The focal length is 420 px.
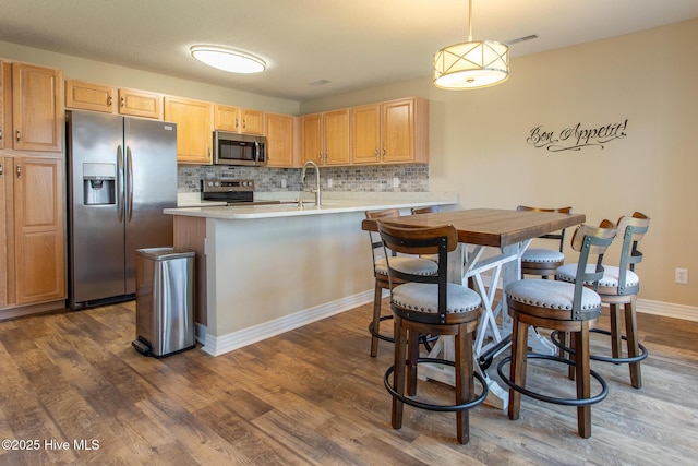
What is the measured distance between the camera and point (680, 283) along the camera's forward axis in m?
3.49

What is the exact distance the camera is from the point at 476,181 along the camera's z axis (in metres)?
4.60

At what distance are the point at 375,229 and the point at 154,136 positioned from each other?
290cm

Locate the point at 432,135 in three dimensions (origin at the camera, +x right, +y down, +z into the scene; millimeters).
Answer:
(971, -1130, 4891)

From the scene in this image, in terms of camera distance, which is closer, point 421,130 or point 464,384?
point 464,384

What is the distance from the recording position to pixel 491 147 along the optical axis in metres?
4.45

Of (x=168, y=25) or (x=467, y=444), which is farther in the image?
(x=168, y=25)

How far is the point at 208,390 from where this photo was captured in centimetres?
222

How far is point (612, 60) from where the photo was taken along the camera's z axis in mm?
3674

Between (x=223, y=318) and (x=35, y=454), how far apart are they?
121 cm

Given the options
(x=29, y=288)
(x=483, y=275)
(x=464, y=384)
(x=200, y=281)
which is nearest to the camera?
(x=464, y=384)

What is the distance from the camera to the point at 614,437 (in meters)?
1.81

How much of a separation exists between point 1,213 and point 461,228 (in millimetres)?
3624

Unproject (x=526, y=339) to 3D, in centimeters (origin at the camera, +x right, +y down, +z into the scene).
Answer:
(80, 48, 189)

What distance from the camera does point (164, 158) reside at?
4.14 metres

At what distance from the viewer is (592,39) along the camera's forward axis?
3.71 m

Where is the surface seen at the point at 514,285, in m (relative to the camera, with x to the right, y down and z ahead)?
(0.78, 0.25, 1.97)

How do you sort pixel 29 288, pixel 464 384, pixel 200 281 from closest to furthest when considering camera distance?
pixel 464 384 < pixel 200 281 < pixel 29 288

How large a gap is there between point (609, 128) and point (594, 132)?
114 millimetres

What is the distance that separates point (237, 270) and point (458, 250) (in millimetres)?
1506

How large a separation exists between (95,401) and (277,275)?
1.35 meters

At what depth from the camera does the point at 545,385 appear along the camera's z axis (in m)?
2.28

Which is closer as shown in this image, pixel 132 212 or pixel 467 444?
pixel 467 444
